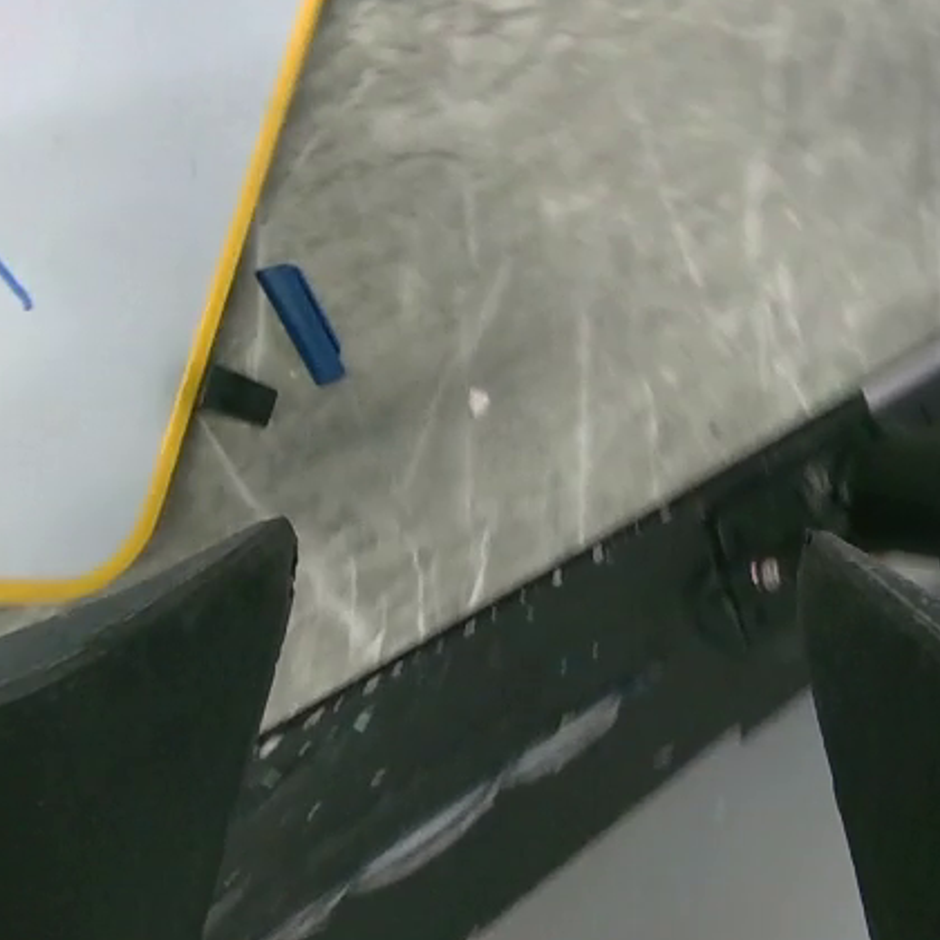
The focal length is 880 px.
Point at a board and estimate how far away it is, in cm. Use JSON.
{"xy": [81, 66], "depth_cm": 20.1}
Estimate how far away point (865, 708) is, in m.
0.11
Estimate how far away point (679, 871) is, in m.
0.39
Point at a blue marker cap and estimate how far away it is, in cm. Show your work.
Pixel: (285, 285)
Edge pixels: (275, 267), (337, 379)
Apparent size = sqrt((337 - 275)**2 + (379 - 267)**2) = 128 px
True size ~ 4.1 cm
Depth = focal length * true size / apparent size = 880 * 4.1 / 128 = 28.2 cm
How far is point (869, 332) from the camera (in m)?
0.45
